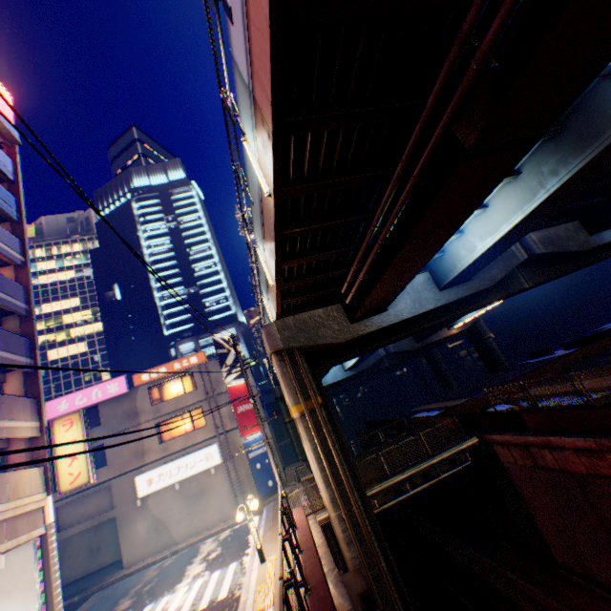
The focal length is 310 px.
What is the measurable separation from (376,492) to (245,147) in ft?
53.8

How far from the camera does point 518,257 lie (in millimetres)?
18016

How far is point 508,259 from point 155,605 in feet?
80.3

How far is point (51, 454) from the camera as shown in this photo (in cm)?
1415

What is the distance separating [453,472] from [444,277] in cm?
1384

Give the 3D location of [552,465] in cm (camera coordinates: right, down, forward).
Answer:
(1020, 661, 1262)

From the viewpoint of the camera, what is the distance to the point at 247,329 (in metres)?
56.3

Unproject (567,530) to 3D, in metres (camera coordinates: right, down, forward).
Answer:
(11.16, 9.57, 13.01)

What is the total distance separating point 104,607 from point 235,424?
1182 centimetres

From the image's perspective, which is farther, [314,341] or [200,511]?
[200,511]

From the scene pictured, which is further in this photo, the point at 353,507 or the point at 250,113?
the point at 353,507

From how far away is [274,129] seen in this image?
562cm

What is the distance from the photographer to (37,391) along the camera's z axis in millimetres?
15039

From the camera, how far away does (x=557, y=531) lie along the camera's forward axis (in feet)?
44.6

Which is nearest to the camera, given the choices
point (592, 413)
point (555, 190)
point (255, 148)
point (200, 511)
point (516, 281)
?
point (255, 148)

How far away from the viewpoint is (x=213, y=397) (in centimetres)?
2519

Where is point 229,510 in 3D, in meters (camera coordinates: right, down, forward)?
(-5.57, 15.02, 22.41)

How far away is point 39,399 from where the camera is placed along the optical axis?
14.9 metres

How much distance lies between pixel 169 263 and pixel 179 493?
46907 millimetres

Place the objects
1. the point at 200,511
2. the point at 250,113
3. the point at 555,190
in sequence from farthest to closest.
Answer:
the point at 200,511
the point at 555,190
the point at 250,113

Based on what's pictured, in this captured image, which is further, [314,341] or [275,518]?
[275,518]

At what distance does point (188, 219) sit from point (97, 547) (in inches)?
2169

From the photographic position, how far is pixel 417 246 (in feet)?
31.4
